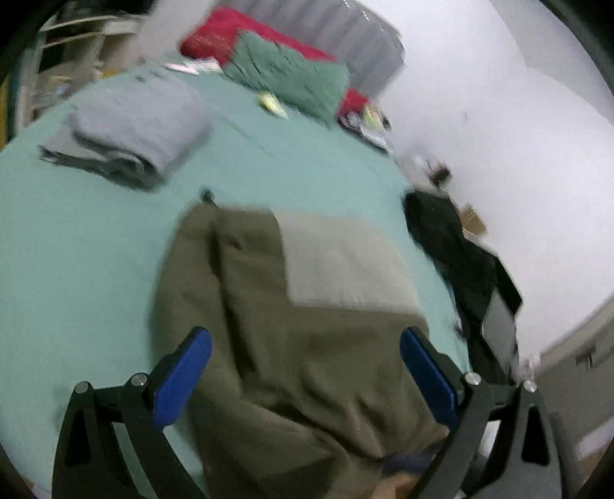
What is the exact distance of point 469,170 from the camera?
2.118 m

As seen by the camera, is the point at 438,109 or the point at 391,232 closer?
the point at 391,232

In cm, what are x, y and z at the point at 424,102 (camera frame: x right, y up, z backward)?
(118.9, 158.5, -172.5)

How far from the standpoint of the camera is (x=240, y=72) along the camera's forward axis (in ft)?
2.847

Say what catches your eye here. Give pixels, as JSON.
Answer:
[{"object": "olive-green cloth garment", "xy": [307, 338]}]

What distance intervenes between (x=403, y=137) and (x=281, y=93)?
5.634 feet

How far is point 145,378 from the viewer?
61 mm

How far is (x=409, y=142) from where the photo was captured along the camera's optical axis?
2158 mm

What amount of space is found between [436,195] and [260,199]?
81.6 centimetres

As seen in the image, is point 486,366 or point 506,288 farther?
point 506,288

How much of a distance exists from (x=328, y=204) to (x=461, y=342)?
0.526m

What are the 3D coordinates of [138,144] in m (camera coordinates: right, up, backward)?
(-0.236, 0.167, -0.242)

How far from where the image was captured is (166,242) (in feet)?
0.888

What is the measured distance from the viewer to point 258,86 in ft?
2.957

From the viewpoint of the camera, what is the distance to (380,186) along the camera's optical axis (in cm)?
85.7

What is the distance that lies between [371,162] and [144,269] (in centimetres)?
105.8

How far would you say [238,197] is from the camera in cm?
39.2

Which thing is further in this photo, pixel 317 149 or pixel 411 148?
pixel 411 148
